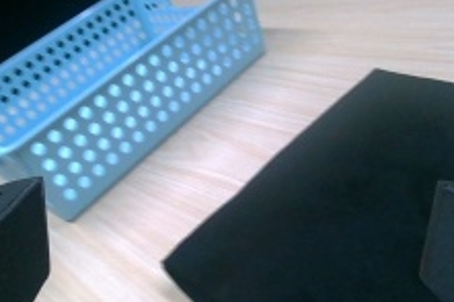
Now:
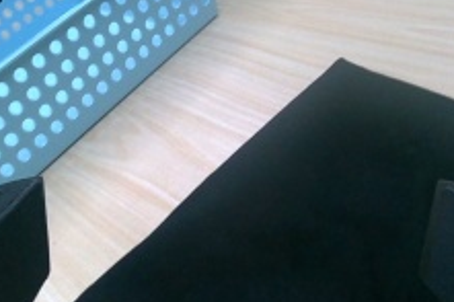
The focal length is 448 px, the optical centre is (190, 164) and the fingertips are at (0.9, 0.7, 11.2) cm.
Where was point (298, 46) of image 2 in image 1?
[337, 68]
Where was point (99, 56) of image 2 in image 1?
[165, 85]
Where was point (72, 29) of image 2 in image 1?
[141, 66]
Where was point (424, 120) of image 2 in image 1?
[450, 103]
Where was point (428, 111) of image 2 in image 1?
[453, 97]
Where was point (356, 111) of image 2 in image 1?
[393, 103]
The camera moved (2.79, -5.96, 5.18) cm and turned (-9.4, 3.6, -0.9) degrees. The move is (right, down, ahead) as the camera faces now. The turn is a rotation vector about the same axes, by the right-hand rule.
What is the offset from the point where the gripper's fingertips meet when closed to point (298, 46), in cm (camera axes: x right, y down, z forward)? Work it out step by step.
Same point in image 1: (337, 68)
Lens distortion: small
With the camera's turn undone = (337, 68) rotated by (9.4, -3.6, 0.9) degrees = (315, -8)
Disparity in y = -8 − 46 = -54 px
Pixels from centre = -8 − 164 = -172 px
Depth = (focal length × move down − pixels from centre × move ahead) ÷ disparity = (448 × (-5.96) − (-172) × 5.18) ÷ (-54) = (-2670.08 − (-890.96)) ÷ (-54) = -1779.12 ÷ (-54) = 32.9 cm
Right of the camera = (x − centre x) × depth ÷ focal length = (298 − 190) × 32.9 ÷ 448 = 7.9 cm
Down from the camera = (y − centre y) × depth ÷ focal length = (46 − 164) × 32.9 ÷ 448 = -8.7 cm
From the fingertips = (right, down, depth) − fingertips = (7.9, -8.7, 32.9) − (0.9, 0.7, 11.2) = (7.0, -9.4, 21.7) cm
Is that point where the fingertips would close? no
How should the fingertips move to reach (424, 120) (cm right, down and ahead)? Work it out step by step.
Same point in image 1: (450, 103)
Lens distortion: small
With the camera's turn undone = (450, 103) rotated by (9.4, -3.6, 0.9) degrees = (423, 33)
Disparity in y = 33 − 120 = -87 px
Pixels from centre = 33 − 164 = -131 px
Depth = (focal length × move down − pixels from centre × move ahead) ÷ disparity = (448 × (-5.96) − (-131) × 5.18) ÷ (-87) = (-2670.08 − (-678.58)) ÷ (-87) = -1991.5 ÷ (-87) = 22.9 cm
Right of the camera = (x − centre x) × depth ÷ focal length = (424 − 190) × 22.9 ÷ 448 = 12.0 cm
Down from the camera = (y − centre y) × depth ÷ focal length = (120 − 164) × 22.9 ÷ 448 = -2.2 cm
From the fingertips = (right, down, depth) − fingertips = (12.0, -2.2, 22.9) − (0.9, 0.7, 11.2) = (11.1, -2.9, 11.7) cm
Is that point where the fingertips would close? no
